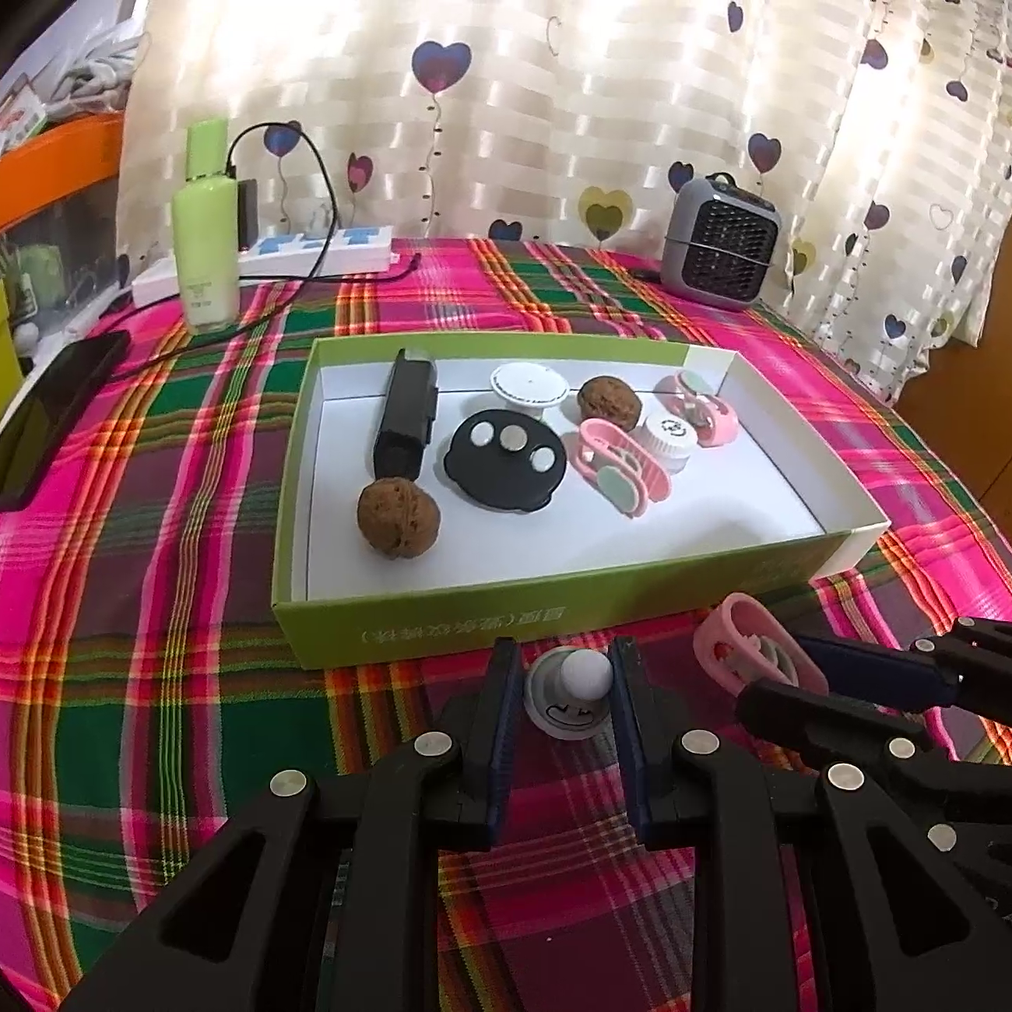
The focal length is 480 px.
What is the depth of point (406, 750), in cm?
7.6
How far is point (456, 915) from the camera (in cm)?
9.1
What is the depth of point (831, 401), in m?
0.353
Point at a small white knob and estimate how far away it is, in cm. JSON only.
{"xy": [587, 676], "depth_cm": 11.0}
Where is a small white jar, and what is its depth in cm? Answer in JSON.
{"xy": [669, 440], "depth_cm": 21.3}
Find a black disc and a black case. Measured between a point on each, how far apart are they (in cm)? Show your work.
Black disc: at (505, 464), depth: about 18.2 cm
Black case: at (408, 421), depth: about 17.2 cm
Difference in the image plane: about 4.0 cm
Depth difference = 18.2 - 17.2 = 1.0 cm
Total distance = sqrt(difference in the image plane^2 + depth difference^2) = sqrt(4.0^2 + 1.0^2) = 4.1 cm
